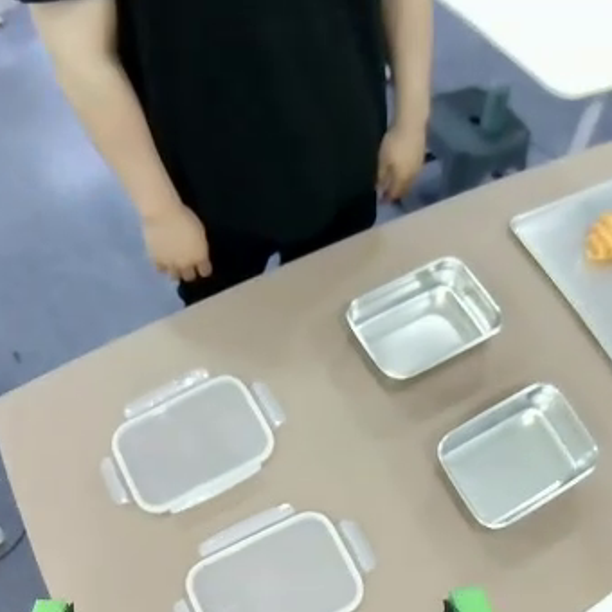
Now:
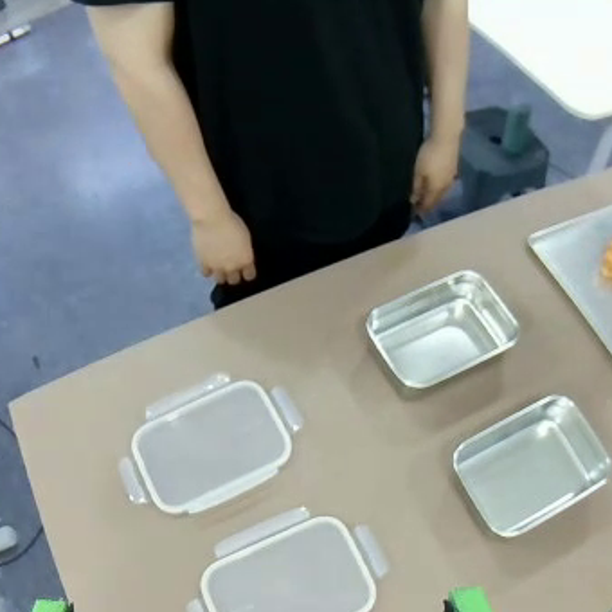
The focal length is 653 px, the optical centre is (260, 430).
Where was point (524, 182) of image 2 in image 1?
[505, 162]
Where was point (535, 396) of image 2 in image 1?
[520, 384]
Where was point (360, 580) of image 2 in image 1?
[347, 576]
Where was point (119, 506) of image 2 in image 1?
[102, 506]
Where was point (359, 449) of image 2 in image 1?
[342, 442]
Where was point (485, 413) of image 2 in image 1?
[469, 402]
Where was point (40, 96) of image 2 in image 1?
[14, 88]
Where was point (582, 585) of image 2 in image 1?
[572, 575]
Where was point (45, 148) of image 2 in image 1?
[21, 141]
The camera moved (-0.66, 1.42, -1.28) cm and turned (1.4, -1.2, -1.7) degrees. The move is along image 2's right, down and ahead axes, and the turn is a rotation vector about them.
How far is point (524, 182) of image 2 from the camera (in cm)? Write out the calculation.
Match in image 1: (505, 162)
Lens distortion: too large to triangulate
Estimated depth ~ 164.0 cm
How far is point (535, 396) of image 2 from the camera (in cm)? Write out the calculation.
Match in image 1: (520, 384)
Lens distortion: too large to triangulate
Estimated depth ~ 82.4 cm
